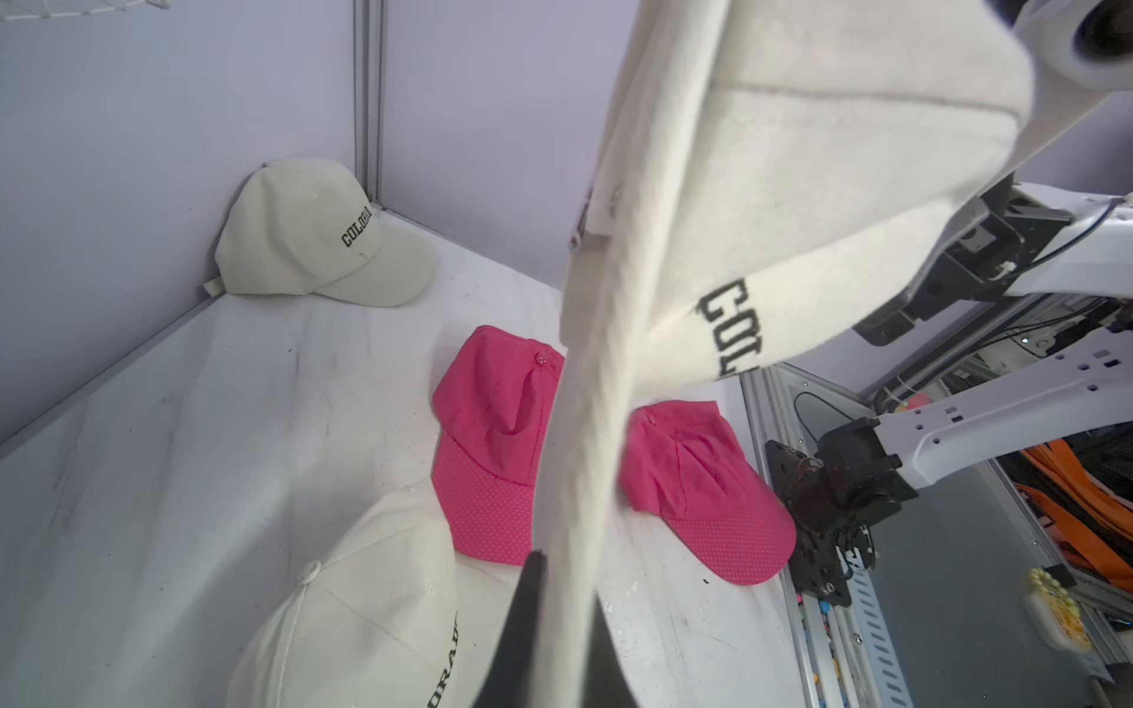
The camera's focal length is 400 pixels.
As seen in the frame, should the soft cream fabric baseball cap at 304,237 be carried up or down to reach the pink cap at 493,394?
Answer: down
Based on the photo, is the soft cream fabric baseball cap at 304,237 narrow enough to grip with fingers that open to 6.6 cm?
Answer: No
Imagine someone sliding the pink cap at 493,394 over to the soft cream fabric baseball cap at 304,237. Right or left, in the image?
Answer: left
